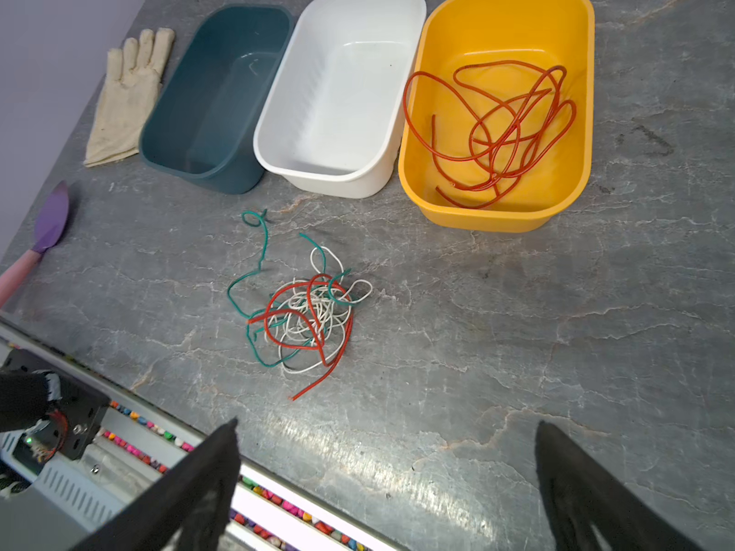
Which way along the left-right axis of the frame is the hand from the white tub near (327, 134)?
Answer:
Right.
how far and which way, in camera directions (left/right, up/down, forward/back), is the white tub near (327, 134) from the yellow bin near (542, 33)? Use metres.
Answer:
0.250 meters to the left, 0.080 meters down and 0.065 meters forward.
